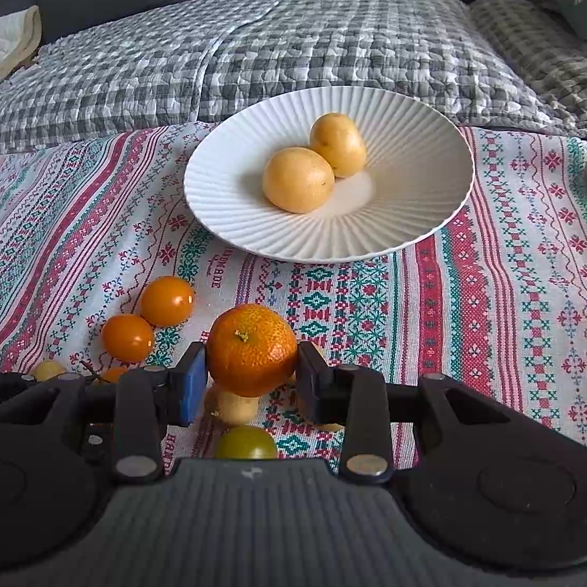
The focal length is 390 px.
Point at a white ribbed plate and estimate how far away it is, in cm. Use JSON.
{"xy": [415, 179], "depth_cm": 25.8}
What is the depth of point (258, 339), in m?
0.130
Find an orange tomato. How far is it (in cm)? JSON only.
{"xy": [167, 298], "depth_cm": 23.7}
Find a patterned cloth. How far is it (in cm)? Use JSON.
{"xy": [517, 301], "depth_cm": 19.0}
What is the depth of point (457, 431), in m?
0.061
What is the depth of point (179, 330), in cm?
24.6
